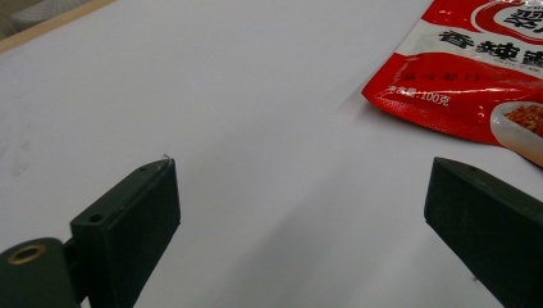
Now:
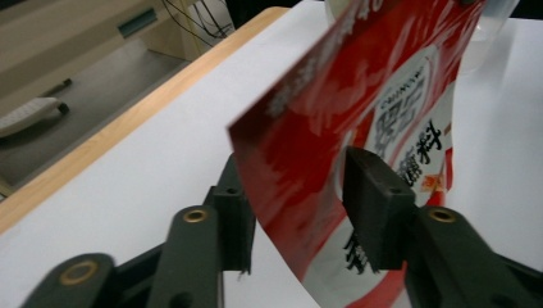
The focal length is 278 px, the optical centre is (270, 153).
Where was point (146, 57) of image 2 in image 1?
out of view
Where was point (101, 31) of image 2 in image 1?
out of view
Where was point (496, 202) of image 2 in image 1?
out of view
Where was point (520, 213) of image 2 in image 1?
out of view
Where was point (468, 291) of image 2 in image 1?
on the gripper
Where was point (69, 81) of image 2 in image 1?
out of view
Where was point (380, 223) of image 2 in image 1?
on the gripper
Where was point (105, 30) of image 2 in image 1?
out of view
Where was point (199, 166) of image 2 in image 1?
[222, 17]
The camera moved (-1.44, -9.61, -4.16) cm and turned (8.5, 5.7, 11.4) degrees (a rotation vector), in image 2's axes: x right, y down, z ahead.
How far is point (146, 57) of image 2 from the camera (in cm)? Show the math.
In image 1: out of view, so can't triangulate
Depth by eye: about 188.4 cm
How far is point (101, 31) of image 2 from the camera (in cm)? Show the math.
In image 1: out of view, so can't triangulate
Depth by eye: about 121.9 cm
